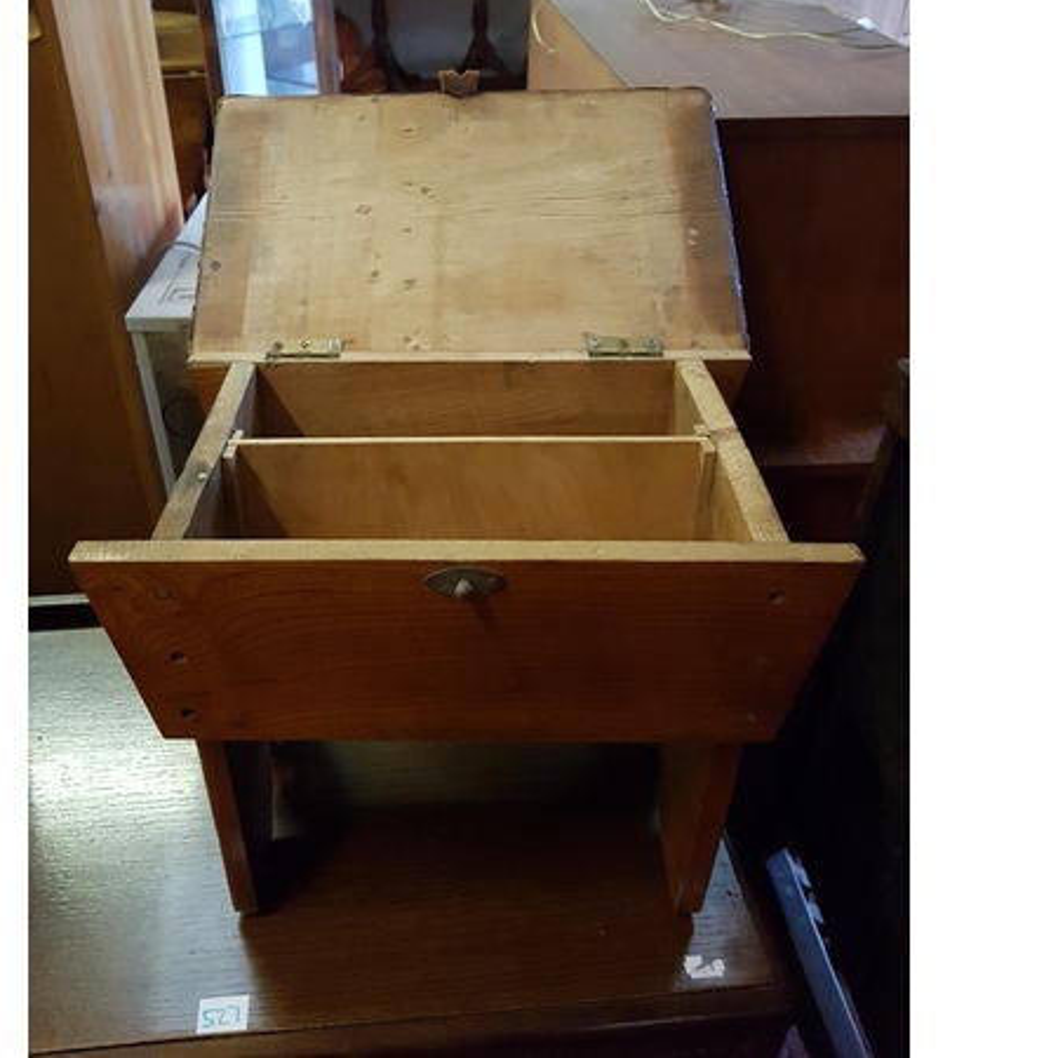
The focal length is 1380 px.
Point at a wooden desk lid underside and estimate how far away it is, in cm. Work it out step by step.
Location: (469, 226)
Opposite edges: (205, 231), (727, 222)
Span in the image = sqrt((727 - 205)**2 + (231 - 222)**2) = 522 px
Actual span ~ 35.4 cm
Depth = focal length * actual span / span in the image = 1380 * 35.4 / 522 = 93.6 cm
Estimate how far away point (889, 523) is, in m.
0.843
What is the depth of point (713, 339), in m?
0.903
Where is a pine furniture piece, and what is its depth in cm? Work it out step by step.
Location: (469, 457)
Opposite edges: (469, 97), (553, 880)
Span in the image = sqrt((553 - 469)**2 + (880 - 97)**2) = 787 px
Actual span ~ 48.9 cm
Depth = focal length * actual span / span in the image = 1380 * 48.9 / 787 = 85.7 cm
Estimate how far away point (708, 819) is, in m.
0.826
